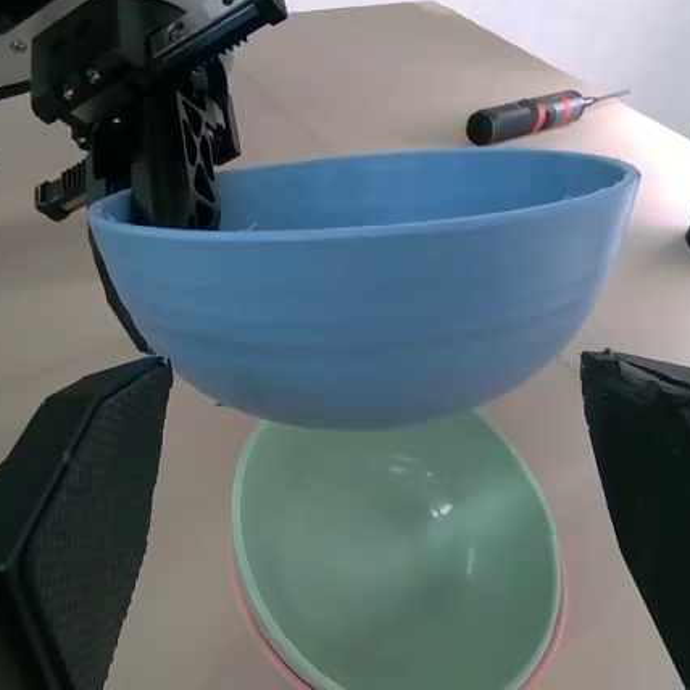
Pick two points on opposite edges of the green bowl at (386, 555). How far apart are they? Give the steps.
Real span ≈ 12.8 cm
Endpoints: (235, 563), (556, 547)
Apparent span = √((556 − 235)² + (563 − 547)²) = 321 px
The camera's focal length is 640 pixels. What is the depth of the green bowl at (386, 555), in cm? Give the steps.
Depth = focal length × real span / apparent span = 640 × 12.8 / 321 = 25.5 cm
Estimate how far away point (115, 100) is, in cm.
18.7
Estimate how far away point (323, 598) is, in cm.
26.1
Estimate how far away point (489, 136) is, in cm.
58.4
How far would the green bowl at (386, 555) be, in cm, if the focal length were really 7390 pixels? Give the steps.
Depth = focal length × real span / apparent span = 7390 × 12.8 / 321 = 294.7 cm
